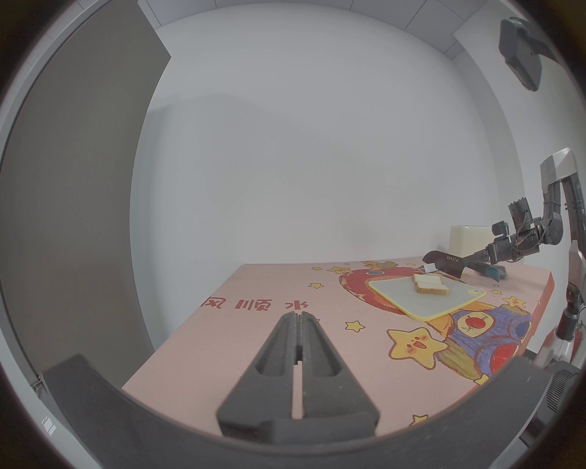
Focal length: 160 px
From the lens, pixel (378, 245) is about 65.2 cm away.
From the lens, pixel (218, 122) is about 56.6 cm away.
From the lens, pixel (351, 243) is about 64.0 cm away.
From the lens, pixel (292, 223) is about 61.7 cm away.
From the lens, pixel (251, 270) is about 50.6 cm away.
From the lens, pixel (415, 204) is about 66.5 cm away.
